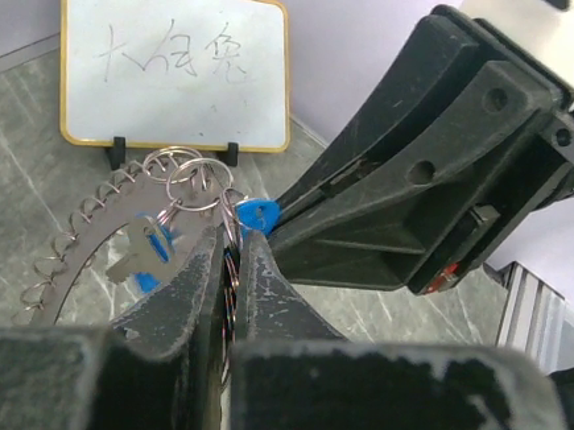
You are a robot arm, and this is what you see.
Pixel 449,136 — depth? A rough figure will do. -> ~17cm
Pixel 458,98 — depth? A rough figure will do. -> ~17cm
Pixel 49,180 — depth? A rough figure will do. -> ~56cm
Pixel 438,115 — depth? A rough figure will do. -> ~19cm
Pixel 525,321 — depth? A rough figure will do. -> ~76cm
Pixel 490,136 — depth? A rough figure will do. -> ~17cm
